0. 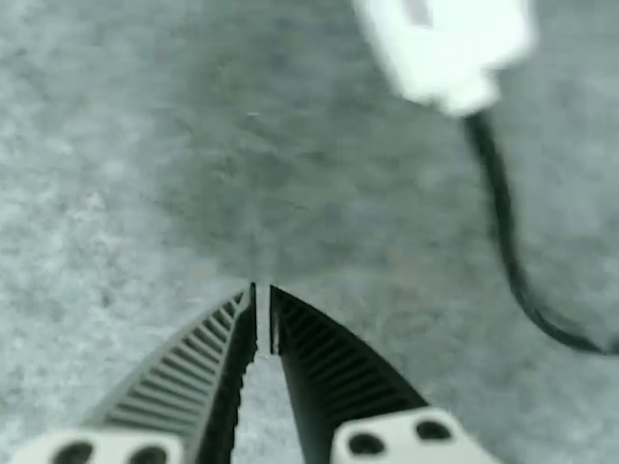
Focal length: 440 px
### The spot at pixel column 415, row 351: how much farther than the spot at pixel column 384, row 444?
around 1.9 inches

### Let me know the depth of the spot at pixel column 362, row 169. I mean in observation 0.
around 4.0 inches

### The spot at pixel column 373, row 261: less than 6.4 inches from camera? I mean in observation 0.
yes

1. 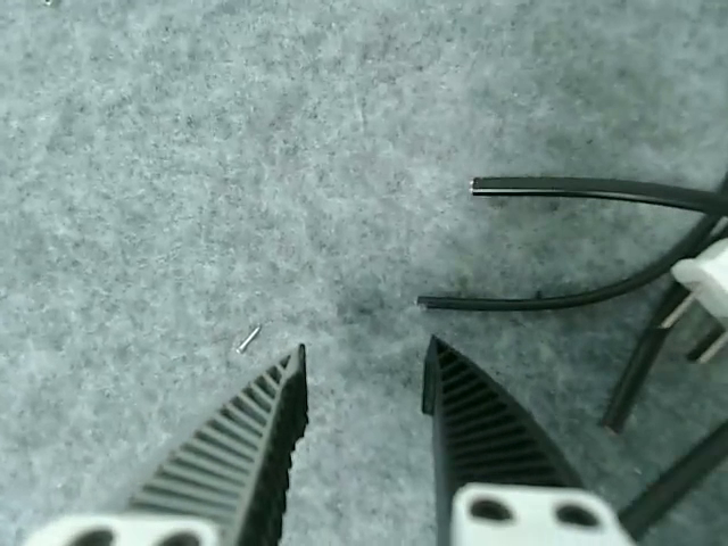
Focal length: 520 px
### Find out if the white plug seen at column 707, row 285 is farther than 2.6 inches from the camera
yes

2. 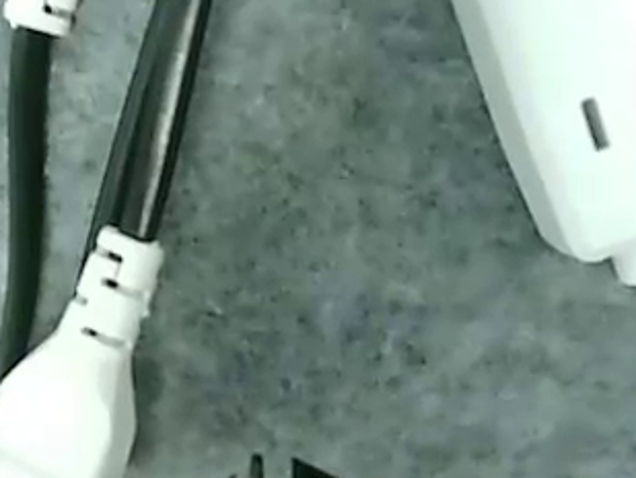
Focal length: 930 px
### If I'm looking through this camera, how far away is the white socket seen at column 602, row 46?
around 4.2 inches

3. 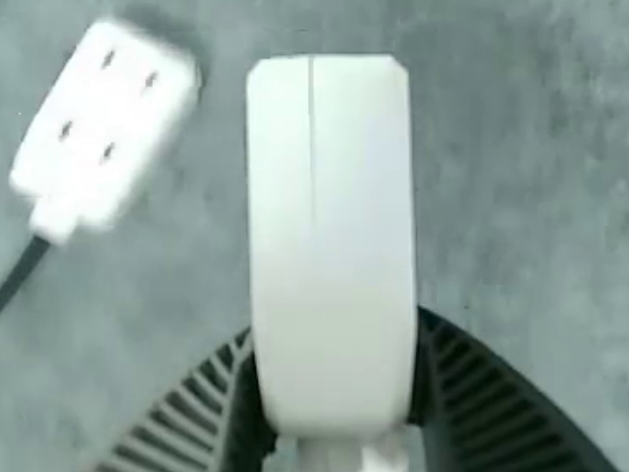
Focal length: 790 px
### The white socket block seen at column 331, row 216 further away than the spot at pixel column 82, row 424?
no

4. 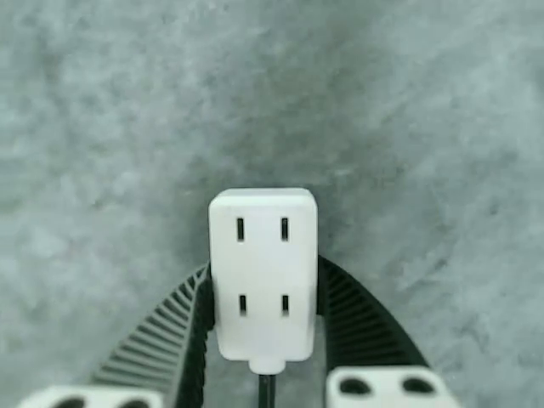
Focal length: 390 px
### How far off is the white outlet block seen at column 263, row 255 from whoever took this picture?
around 3.8 inches

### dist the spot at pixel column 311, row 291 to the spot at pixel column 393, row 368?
around 1.2 inches

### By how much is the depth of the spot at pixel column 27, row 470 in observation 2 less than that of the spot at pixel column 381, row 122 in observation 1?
0.9 inches

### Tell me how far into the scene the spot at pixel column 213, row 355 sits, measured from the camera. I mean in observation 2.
around 4.8 inches

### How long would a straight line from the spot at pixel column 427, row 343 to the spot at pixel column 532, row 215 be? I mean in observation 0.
around 1.6 inches

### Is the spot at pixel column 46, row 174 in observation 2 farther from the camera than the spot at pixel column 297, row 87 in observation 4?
yes

